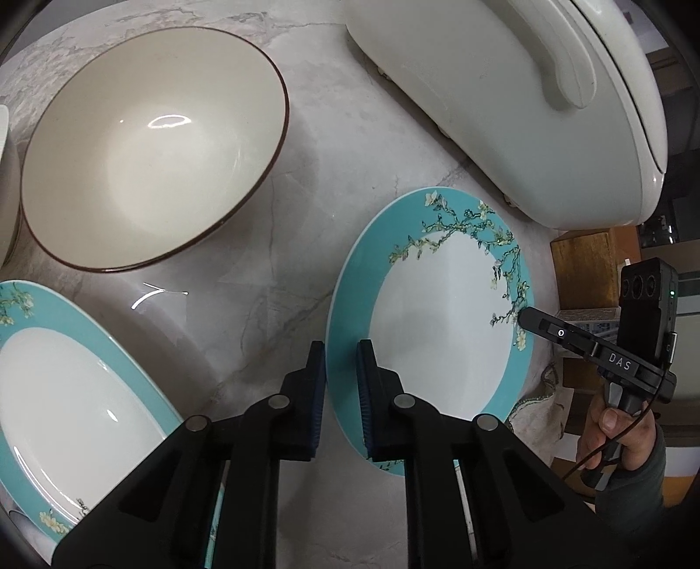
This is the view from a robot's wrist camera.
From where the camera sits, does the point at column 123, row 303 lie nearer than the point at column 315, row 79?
Yes.
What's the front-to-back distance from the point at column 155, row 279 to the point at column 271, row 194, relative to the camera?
2.9 cm.
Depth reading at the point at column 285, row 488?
11.9 cm.
